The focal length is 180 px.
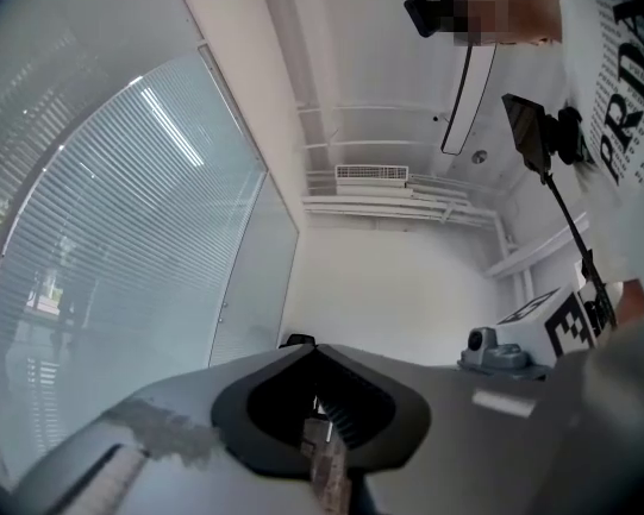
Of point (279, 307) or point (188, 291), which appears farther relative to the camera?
point (279, 307)

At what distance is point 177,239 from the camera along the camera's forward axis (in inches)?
28.20

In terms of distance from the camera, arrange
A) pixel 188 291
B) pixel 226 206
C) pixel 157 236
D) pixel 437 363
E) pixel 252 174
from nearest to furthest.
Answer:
pixel 157 236, pixel 188 291, pixel 226 206, pixel 252 174, pixel 437 363

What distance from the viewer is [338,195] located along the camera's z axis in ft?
7.653

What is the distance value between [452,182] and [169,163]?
3.150m

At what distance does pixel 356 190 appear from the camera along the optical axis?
7.449 ft

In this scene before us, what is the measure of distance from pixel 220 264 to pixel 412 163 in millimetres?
2734

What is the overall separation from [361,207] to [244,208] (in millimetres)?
1657

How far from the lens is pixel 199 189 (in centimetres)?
80.5

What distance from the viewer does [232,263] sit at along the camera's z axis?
3.813ft

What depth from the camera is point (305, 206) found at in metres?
2.510

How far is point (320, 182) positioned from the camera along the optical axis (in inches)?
102.67

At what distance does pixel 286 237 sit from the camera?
2.128m

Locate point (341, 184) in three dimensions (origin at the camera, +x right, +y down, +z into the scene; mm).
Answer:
(260, -959, 2268)

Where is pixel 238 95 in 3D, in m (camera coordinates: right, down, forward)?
(-0.556, -1.119, 0.893)

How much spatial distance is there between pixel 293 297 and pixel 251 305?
0.924 meters

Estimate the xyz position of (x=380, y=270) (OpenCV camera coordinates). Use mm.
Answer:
(813, 185, 2460)

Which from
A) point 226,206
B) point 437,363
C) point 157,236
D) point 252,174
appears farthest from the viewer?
point 437,363

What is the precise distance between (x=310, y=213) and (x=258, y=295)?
1.728 m

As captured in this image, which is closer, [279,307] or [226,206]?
[226,206]

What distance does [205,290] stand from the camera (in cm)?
92.7

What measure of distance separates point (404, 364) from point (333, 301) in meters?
2.309
